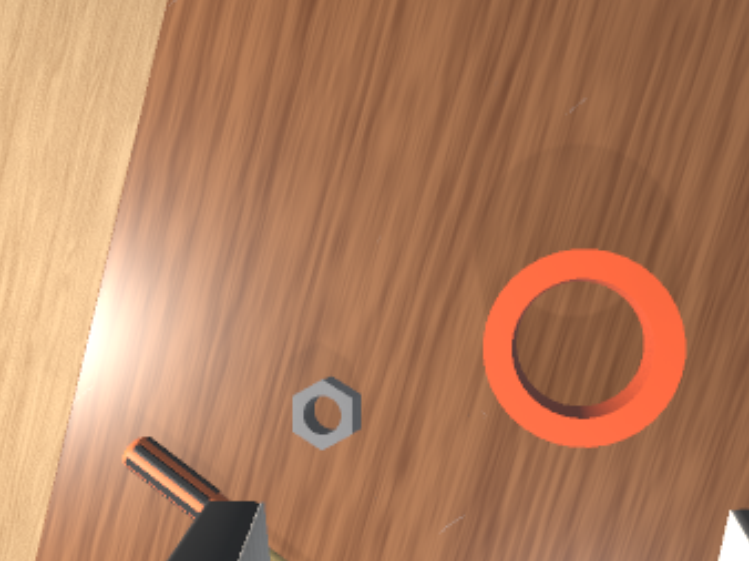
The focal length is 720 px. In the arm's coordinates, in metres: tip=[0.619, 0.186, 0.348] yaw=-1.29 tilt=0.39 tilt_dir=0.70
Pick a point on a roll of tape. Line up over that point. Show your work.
Roll of tape: at (594, 415)
Going straight down, the gripper lands at: (541, 371)
Error right in the picture ≈ 0.031 m
Error up in the picture ≈ -0.019 m
Picture right, in the arm's axes = (cos(yaw), sin(yaw)) = (cos(-1.29), sin(-1.29)) = (0.277, -0.961)
Picture up, in the arm's axes = (-sin(yaw), cos(yaw)) = (0.961, 0.277)
Move = error right × picture right + error up × picture up = 0.031 × (0.277, -0.961) + (-0.019) × (0.961, 0.277) = (-0.010, -0.035) m
Target = tip + move = (0.619, 0.186) + (-0.010, -0.035) = (0.609, 0.151) m
Distance to move = √((-0.010)² + (-0.035)²) = 0.036 m
Lined up before moving (within 0.02 m)? 0.036 ≥ 0.02, so no
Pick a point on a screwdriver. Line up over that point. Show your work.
Screwdriver: at (187, 488)
Going straight down, the gripper lands at: (541, 371)
Error right in the picture ≈ -0.221 m
Error up in the picture ≈ -0.082 m
Picture right, in the arm's axes = (cos(yaw), sin(yaw)) = (cos(-1.29), sin(-1.29)) = (0.277, -0.961)
Picture up, in the arm's axes = (-sin(yaw), cos(yaw)) = (0.961, 0.277)
Move = error right × picture right + error up × picture up = -0.221 × (0.277, -0.961) + (-0.082) × (0.961, 0.277) = (-0.140, 0.190) m
Target = tip + move = (0.619, 0.186) + (-0.140, 0.190) = (0.479, 0.376) m
Distance to move = √((-0.140)² + 0.190²) = 0.236 m
Lined up before moving (within 0.02 m)? 0.236 ≥ 0.02, so no
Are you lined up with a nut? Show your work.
Nut: at (311, 422)
Going straight down, the gripper lands at: (541, 371)
Error right in the picture ≈ -0.143 m
Error up in the picture ≈ -0.037 m
Picture right, in the arm's axes = (cos(yaw), sin(yaw)) = (cos(-1.29), sin(-1.29)) = (0.277, -0.961)
Picture up, in the arm's axes = (-sin(yaw), cos(yaw)) = (0.961, 0.277)
Move = error right × picture right + error up × picture up = -0.143 × (0.277, -0.961) + (-0.037) × (0.961, 0.277) = (-0.075, 0.127) m
Target = tip + move = (0.619, 0.186) + (-0.075, 0.127) = (0.544, 0.313) m
Distance to move = √((-0.075)² + 0.127²) = 0.147 m
Lined up (within 0.02 m)? 0.147 ≥ 0.02, so no
